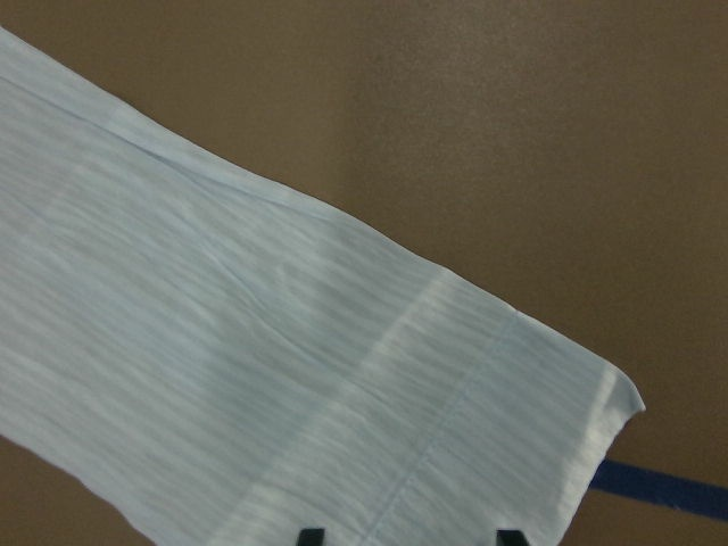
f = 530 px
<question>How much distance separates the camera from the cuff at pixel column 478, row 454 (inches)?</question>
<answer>6 inches.</answer>
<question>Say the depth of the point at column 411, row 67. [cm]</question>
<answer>18 centimeters.</answer>
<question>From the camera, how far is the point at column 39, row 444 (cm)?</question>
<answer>17 centimeters.</answer>
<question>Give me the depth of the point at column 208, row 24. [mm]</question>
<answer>185 millimeters.</answer>
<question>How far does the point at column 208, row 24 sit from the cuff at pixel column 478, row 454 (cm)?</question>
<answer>17 centimeters.</answer>
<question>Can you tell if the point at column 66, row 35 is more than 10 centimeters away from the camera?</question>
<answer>Yes.</answer>
